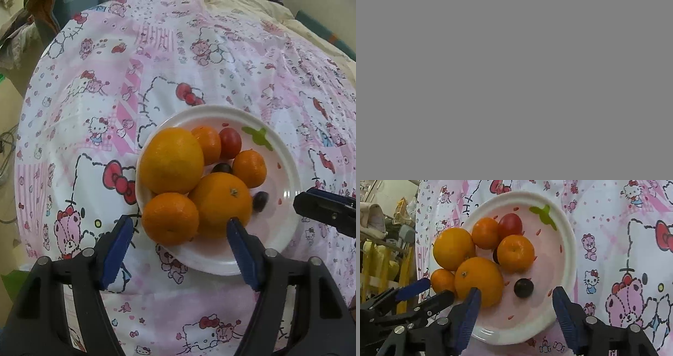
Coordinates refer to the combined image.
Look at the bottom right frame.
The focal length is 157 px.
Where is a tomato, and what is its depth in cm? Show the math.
Position in the image: (511, 224)
Opposite edges: (499, 228), (522, 222)
Size in the image = √((522 − 499)² + (228 − 222)²) = 24 px
Physical size ≈ 3.0 cm
Depth = focal length × physical size / size in the image = 157 × 3.0 / 24 = 19.6 cm
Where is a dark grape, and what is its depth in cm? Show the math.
Position in the image: (523, 288)
Opposite edges: (513, 288), (533, 288)
Size in the image = 533 − 513 = 20 px
Physical size ≈ 2.3 cm
Depth = focal length × physical size / size in the image = 157 × 2.3 / 20 = 18.1 cm
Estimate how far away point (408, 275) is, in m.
1.15
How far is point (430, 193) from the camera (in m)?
0.35
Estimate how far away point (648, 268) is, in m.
0.10
